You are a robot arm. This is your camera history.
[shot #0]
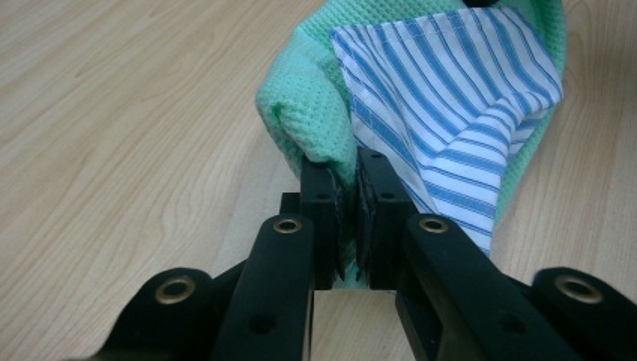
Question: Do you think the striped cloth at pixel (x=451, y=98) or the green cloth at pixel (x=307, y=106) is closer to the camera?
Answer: the green cloth

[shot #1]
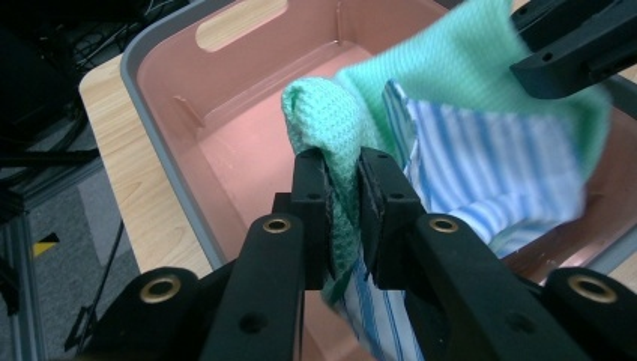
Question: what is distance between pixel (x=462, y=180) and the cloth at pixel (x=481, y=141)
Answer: 0.7 inches

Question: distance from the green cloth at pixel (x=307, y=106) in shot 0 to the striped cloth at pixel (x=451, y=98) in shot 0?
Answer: 3.2 inches

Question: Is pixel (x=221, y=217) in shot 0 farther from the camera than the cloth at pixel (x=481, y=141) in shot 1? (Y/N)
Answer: Y

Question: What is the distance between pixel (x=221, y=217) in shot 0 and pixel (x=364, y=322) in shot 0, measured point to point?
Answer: 3.5 inches

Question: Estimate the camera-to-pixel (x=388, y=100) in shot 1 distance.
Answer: 5.2 inches

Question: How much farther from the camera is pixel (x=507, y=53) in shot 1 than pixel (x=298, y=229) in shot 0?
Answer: 1.7 inches

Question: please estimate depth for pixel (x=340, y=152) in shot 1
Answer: 3.6 inches

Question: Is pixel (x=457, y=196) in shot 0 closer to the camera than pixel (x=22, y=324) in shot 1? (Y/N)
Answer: Y

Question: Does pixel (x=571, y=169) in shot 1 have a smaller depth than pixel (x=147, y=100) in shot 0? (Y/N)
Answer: Y

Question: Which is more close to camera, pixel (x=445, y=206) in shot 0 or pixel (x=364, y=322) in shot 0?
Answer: pixel (x=445, y=206) in shot 0

